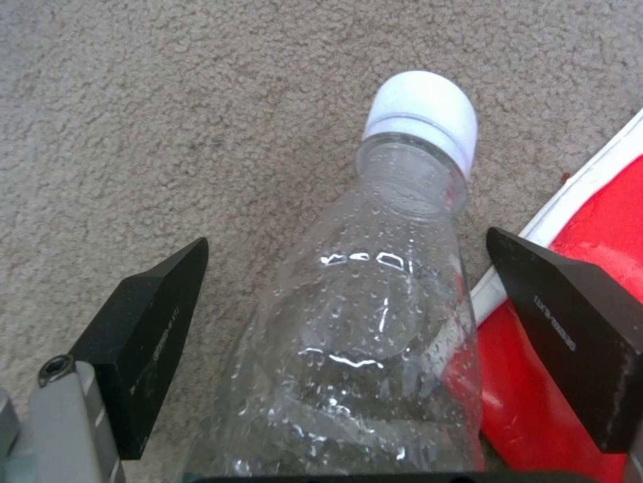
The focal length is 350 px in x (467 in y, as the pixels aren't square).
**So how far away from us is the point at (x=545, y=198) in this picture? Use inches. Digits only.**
5.6

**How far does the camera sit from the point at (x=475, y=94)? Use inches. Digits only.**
5.9

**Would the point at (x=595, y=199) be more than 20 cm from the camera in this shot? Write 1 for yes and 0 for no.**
0

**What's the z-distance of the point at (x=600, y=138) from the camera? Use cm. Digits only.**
14.5

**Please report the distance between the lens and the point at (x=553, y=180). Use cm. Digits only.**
14.4

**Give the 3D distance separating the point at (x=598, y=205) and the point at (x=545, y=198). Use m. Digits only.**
0.018

